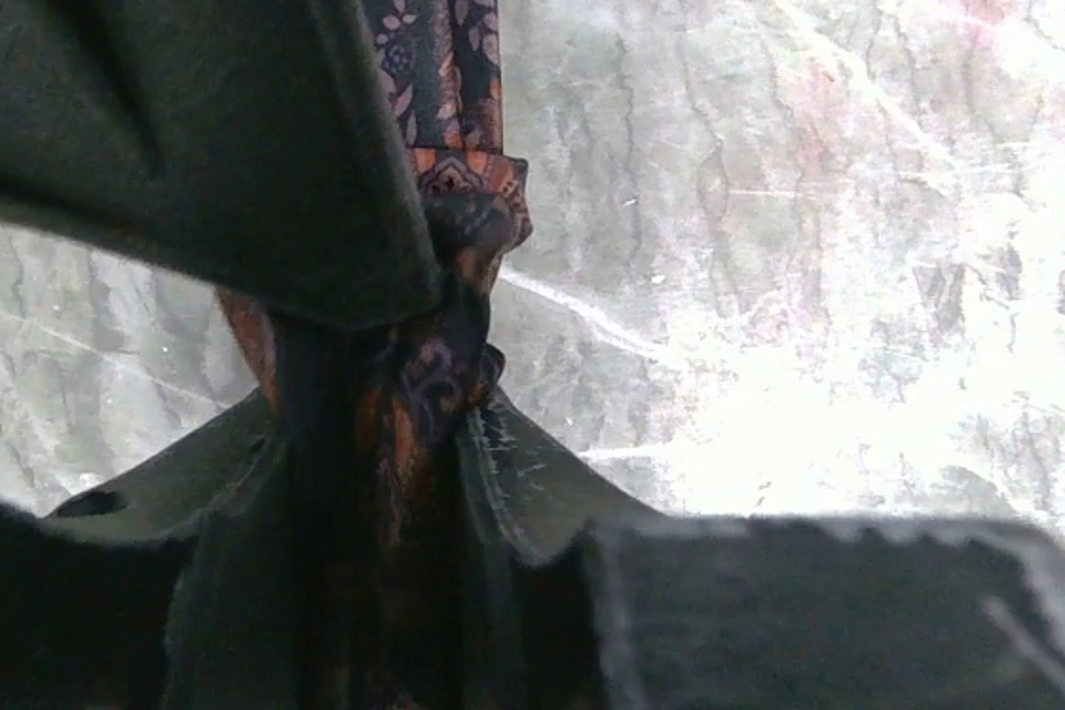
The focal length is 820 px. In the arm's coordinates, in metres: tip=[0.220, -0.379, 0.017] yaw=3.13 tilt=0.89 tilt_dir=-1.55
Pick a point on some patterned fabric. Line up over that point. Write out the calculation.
Patterned fabric: pixel (374, 395)
Where the gripper would land: (391, 355)
Error right in the picture ≈ 0.001 m
Error up in the picture ≈ 0.000 m
Picture right, in the arm's axes = (cos(yaw), sin(yaw)) = (cos(3.13), sin(3.13)) = (-1.000, 0.012)
Picture up, in the arm's axes = (-sin(yaw), cos(yaw)) = (-0.012, -1.000)
Move = error right × picture right + error up × picture up = 0.001 × (-1.000, 0.012) + 0.000 × (-0.012, -1.000) = (-0.001, 0.000) m
New position = tip + move = (0.220, -0.379) + (-0.001, 0.000) = (0.219, -0.379) m
Distance to move = √((-0.001)² + 0.000²) = 0.001 m
Already lined up (within 0.02 m)? 0.001 < 0.02, so yes
